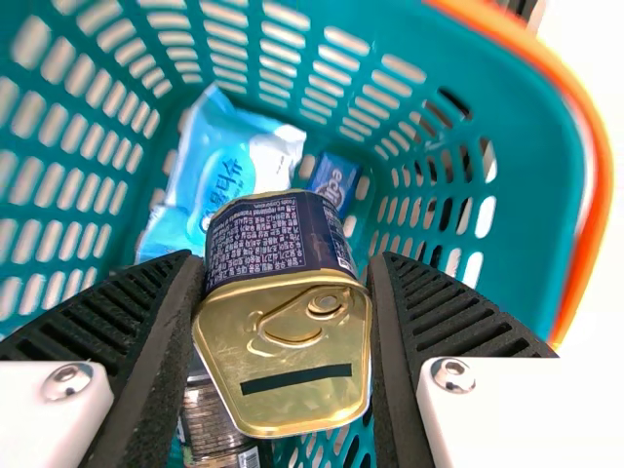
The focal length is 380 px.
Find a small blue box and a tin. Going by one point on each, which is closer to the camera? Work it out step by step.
Small blue box: pixel (336, 175), depth ≈ 32.0 cm
Tin: pixel (283, 322), depth ≈ 11.8 cm
Compare the depths: 11.8 < 32.0
Closer: tin
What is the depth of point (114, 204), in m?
0.28
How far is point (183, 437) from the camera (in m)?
0.27
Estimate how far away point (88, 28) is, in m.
0.19
